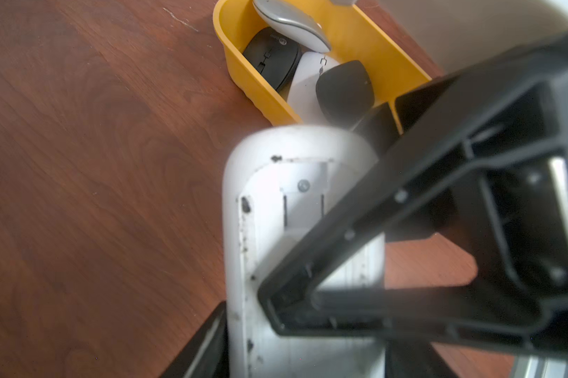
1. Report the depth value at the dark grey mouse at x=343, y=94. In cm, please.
Looks like 28.1 cm.
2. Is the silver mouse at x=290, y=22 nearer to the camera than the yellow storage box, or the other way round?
The silver mouse, it seems.
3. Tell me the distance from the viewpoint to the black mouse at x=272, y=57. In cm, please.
That's 28.0 cm.
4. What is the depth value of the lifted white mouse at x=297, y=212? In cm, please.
Depth: 7.7 cm.
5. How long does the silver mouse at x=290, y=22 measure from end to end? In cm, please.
It measures roughly 10.1 cm.
